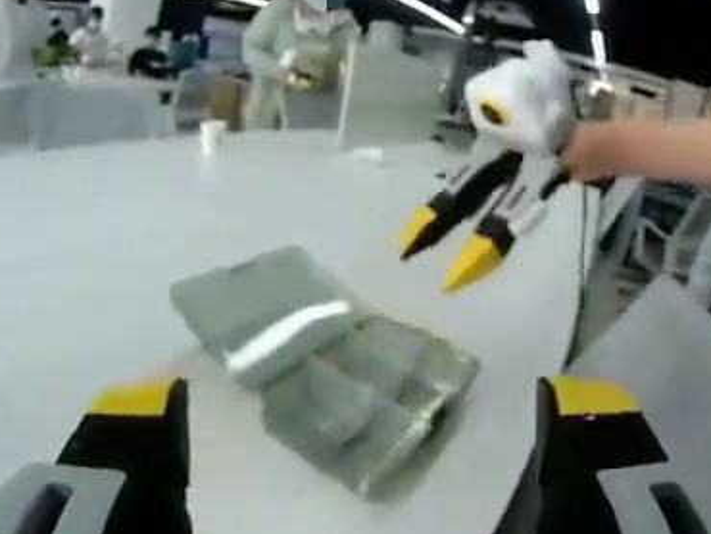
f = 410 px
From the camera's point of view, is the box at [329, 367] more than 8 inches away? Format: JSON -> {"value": true}
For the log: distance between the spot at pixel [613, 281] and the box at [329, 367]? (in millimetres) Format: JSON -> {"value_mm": 2703}
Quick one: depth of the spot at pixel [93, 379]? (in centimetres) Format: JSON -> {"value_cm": 29.8}
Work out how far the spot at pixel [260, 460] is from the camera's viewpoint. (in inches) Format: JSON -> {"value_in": 10.9}
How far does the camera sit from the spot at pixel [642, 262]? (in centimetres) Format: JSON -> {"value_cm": 217.4}
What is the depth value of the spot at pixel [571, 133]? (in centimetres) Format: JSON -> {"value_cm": 28.6}
